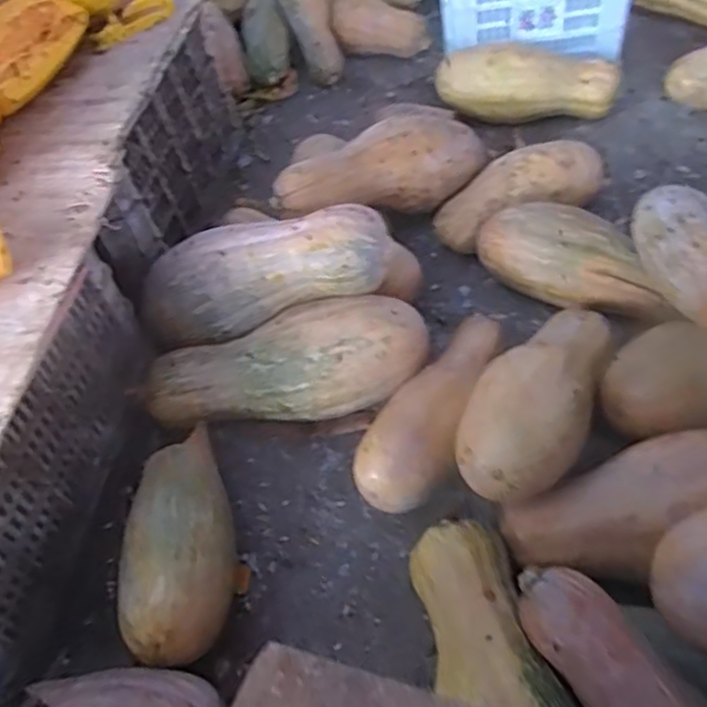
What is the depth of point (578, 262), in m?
0.874
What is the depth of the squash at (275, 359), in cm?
87.3
